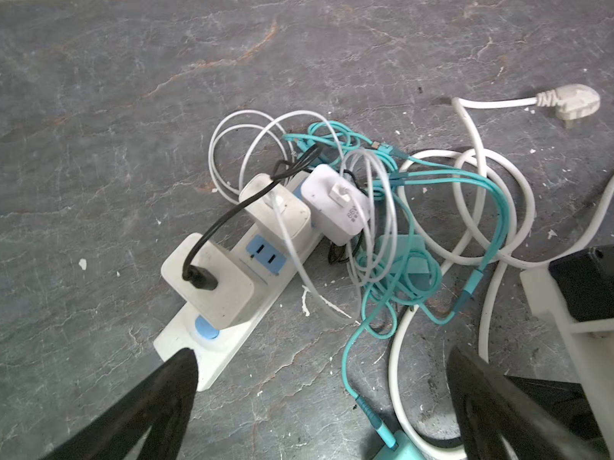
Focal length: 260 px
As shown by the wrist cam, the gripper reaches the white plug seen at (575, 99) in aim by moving up.
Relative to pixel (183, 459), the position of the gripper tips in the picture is higher.
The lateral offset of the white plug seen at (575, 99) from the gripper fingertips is 27.0cm right.
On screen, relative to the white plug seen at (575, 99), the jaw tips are lower.
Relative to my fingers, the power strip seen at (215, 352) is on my left.
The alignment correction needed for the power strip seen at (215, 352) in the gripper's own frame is 8.0cm left and 8.3cm down.
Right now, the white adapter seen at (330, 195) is 10.5cm from the gripper tips.
